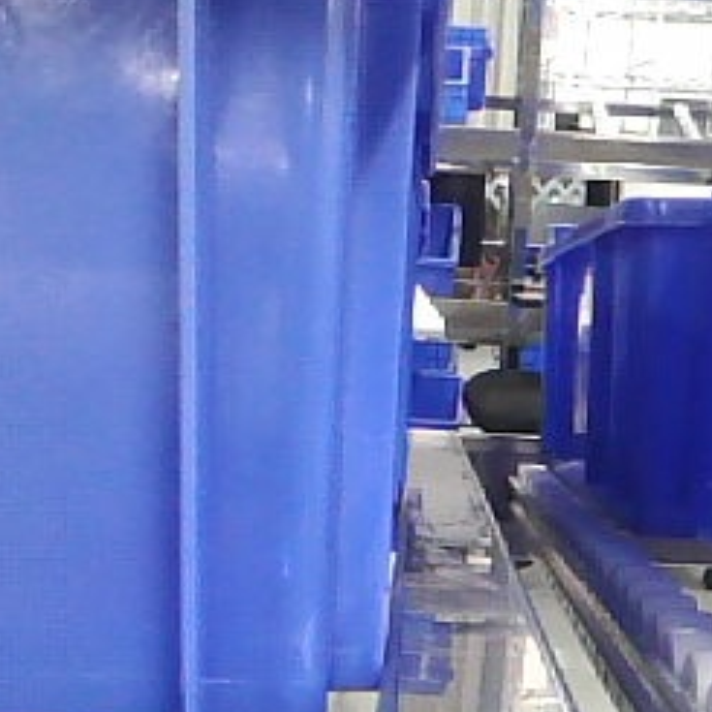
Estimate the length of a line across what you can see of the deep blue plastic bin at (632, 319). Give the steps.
Actual size ~ 18.8 cm
Opposite edges: (632, 201), (632, 524)
Apparent size = 524 - 201 = 323 px
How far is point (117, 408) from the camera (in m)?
0.26
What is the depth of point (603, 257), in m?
0.80
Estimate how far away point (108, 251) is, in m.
0.25
